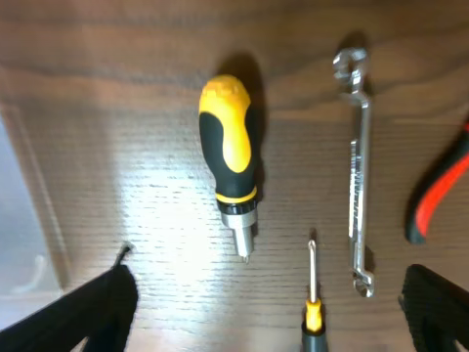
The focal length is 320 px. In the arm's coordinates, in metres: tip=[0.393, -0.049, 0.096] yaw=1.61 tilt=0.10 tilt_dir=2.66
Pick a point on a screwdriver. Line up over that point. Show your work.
Screwdriver: at (227, 118)
Where the gripper would land: (258, 171)
Gap right in the image ~ -0.016 m
Gap up in the image ~ 0.038 m
Image right, in the arm's axes = (cos(yaw), sin(yaw)) = (cos(1.61), sin(1.61)) = (-0.039, 0.999)
Image up, in the arm's axes = (-sin(yaw), cos(yaw)) = (-0.999, -0.039)
Move = gap right * image right + gap up * image up = -0.016 * (-0.039, 0.999) + 0.038 * (-0.999, -0.039) = (-0.037, -0.017) m
Goal = tip + move = (0.393, -0.049) + (-0.037, -0.017) = (0.356, -0.066) m
Distance to move = sqrt((-0.037)**2 + (-0.017)**2) = 0.041 m
Lined up to begin with (within 0.02 m)? 0.041 >= 0.02, so no
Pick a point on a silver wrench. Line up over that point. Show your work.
Silver wrench: at (351, 59)
Where the gripper would land: (258, 171)
Gap right in the image ~ 0.051 m
Gap up in the image ~ 0.066 m
Image right, in the arm's axes = (cos(yaw), sin(yaw)) = (cos(1.61), sin(1.61)) = (-0.039, 0.999)
Image up, in the arm's axes = (-sin(yaw), cos(yaw)) = (-0.999, -0.039)
Move = gap right * image right + gap up * image up = 0.051 * (-0.039, 0.999) + 0.066 * (-0.999, -0.039) = (-0.068, 0.048) m
Goal = tip + move = (0.393, -0.049) + (-0.068, 0.048) = (0.325, -0.001) m
Distance to move = sqrt((-0.068)**2 + 0.048**2) = 0.083 m
Lined up to begin with (within 0.02 m)? 0.083 >= 0.02, so no
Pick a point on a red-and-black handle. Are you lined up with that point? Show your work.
Red-and-black handle: at (468, 147)
Where the gripper would land: (258, 171)
Gap right in the image ~ 0.123 m
Gap up in the image ~ 0.018 m
Image right, in the arm's axes = (cos(yaw), sin(yaw)) = (cos(1.61), sin(1.61)) = (-0.039, 0.999)
Image up, in the arm's axes = (-sin(yaw), cos(yaw)) = (-0.999, -0.039)
Move = gap right * image right + gap up * image up = 0.123 * (-0.039, 0.999) + 0.018 * (-0.999, -0.039) = (-0.023, 0.122) m
Goal = tip + move = (0.393, -0.049) + (-0.023, 0.122) = (0.370, 0.073) m
Distance to move = sqrt((-0.023)**2 + 0.122**2) = 0.124 m
Lined up (within 0.02 m)? 0.124 >= 0.02, so no
